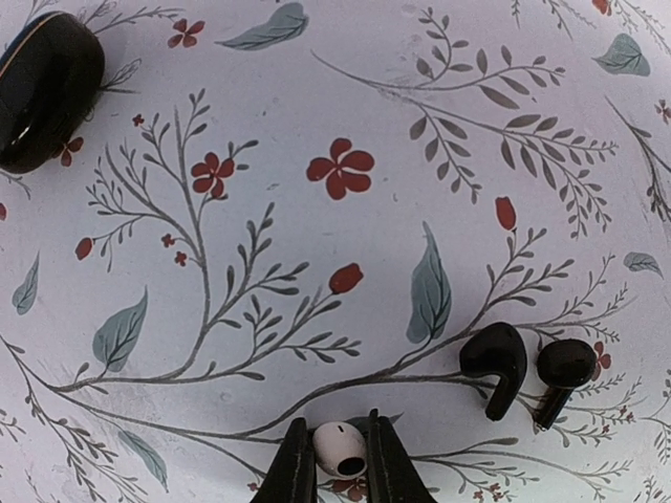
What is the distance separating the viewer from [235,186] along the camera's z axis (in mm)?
94

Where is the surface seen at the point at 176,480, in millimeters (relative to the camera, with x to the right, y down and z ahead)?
(-55, 79, 96)

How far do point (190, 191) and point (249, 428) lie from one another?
0.234 ft

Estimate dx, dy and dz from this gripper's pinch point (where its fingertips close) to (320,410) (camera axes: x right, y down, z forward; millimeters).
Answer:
(-6, -6, 2)

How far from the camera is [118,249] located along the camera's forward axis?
0.309 ft

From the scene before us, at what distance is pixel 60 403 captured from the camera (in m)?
0.096

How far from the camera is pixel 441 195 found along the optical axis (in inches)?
3.70

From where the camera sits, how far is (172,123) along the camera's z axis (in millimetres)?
93

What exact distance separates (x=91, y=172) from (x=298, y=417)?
99 mm

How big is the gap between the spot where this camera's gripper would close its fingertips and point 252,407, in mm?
27

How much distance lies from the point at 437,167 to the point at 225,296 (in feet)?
0.223

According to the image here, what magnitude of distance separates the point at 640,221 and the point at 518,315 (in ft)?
0.199

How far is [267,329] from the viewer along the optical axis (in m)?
0.095

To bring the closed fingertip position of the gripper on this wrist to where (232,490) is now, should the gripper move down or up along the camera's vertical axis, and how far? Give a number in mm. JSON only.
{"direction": "down", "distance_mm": 27}

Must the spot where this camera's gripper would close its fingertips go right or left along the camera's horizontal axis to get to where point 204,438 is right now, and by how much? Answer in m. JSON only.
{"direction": "left", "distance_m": 0.042}

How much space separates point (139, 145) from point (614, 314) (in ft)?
0.534

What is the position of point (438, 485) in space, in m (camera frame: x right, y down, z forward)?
(0.033, 0.077, 0.096)

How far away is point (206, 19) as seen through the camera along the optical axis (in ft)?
0.304

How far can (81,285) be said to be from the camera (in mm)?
95

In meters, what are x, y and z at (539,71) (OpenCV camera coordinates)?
(0.065, -0.057, 0.093)

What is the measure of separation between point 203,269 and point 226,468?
0.065 metres

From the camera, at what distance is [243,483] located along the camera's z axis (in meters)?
0.096
